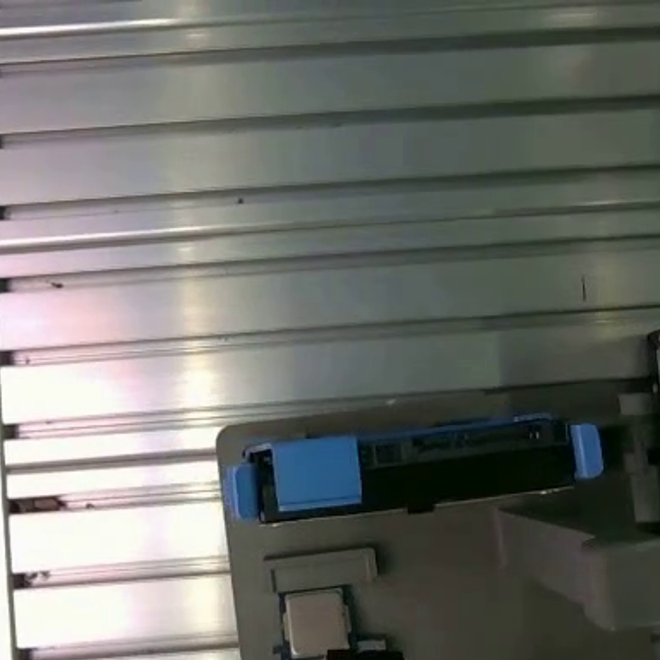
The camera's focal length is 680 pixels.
- Compare the depth of the disk at 407,477 and the small processor chip at 319,621; which is closer to the camera?
- The disk.
